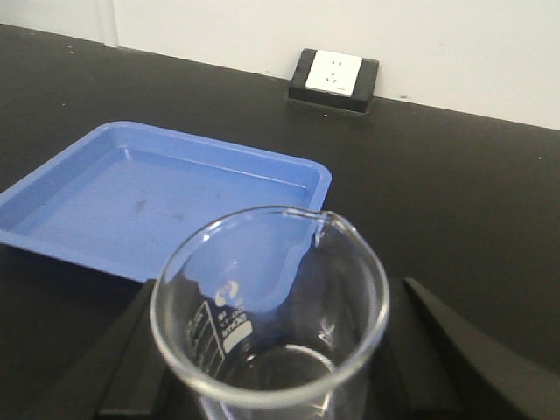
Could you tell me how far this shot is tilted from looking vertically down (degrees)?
52
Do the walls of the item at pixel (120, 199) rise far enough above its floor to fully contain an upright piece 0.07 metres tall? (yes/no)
no
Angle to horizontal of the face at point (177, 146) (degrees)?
70
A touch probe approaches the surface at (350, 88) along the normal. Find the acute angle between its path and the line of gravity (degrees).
32
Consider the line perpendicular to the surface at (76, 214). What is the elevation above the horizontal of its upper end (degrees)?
89
